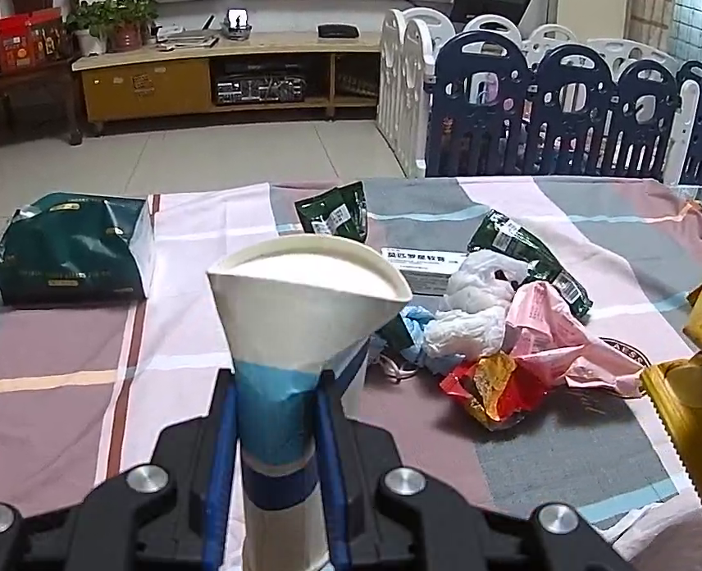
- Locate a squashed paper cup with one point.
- column 307, row 357
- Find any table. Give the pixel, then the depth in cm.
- column 32, row 431, 31.3 cm
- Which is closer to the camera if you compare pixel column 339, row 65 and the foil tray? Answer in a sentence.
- I can't see the foil tray here.
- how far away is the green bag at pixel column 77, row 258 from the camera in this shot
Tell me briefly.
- Estimated at 42.0 cm.
